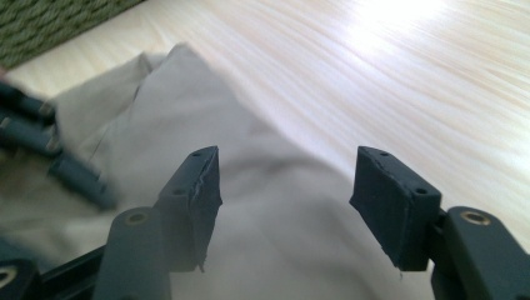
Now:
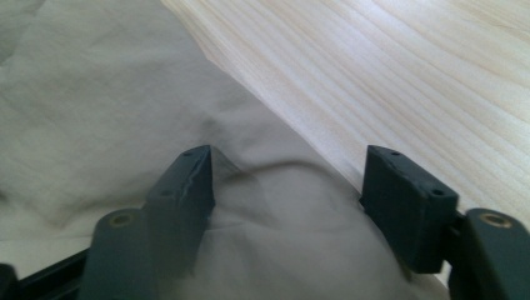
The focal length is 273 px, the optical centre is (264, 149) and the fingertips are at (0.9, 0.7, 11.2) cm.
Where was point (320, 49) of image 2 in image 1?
[318, 89]
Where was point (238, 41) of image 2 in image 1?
[261, 87]
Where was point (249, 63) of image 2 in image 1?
[269, 100]
